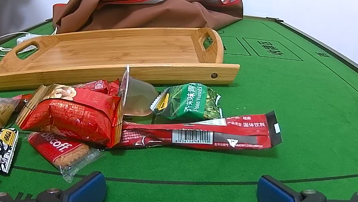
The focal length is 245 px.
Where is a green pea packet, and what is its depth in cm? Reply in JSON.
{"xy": [192, 103], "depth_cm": 22.9}
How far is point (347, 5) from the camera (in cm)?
86.1
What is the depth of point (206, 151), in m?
0.196
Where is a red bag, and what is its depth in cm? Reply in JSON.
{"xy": [78, 116], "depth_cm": 17.8}
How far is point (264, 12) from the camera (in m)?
0.923
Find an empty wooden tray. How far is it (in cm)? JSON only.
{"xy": [107, 54], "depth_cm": 39.3}
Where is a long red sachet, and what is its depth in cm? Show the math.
Position in the image: (201, 134)
Endpoints: (120, 140), (279, 129)
Apparent size = √((279 − 120)² + (140 − 129)²) = 159 px
Actual size ≈ 13.1 cm
Distance = focal length × actual size ÷ apparent size = 245 × 13.1 ÷ 159 = 20.2 cm
